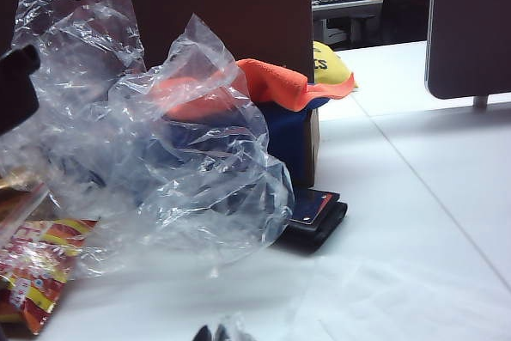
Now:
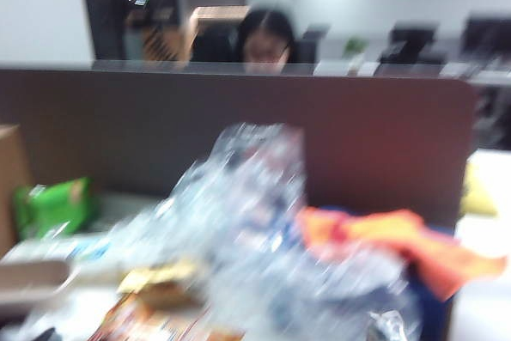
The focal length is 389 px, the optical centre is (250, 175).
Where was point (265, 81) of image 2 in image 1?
out of view
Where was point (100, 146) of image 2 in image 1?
out of view
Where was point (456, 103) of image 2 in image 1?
out of view
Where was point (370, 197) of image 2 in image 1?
hidden
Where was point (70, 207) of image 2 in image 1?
out of view
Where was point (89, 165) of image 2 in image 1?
out of view
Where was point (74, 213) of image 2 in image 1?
out of view
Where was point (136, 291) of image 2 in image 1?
out of view
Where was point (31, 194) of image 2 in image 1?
out of view
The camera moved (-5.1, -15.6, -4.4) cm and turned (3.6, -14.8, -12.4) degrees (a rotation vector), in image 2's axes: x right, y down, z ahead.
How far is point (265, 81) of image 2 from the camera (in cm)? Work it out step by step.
Same point in image 1: out of view, so can't triangulate
Depth: about 69.4 cm
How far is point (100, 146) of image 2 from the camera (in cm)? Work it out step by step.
Same point in image 1: out of view, so can't triangulate
Depth: about 85.9 cm
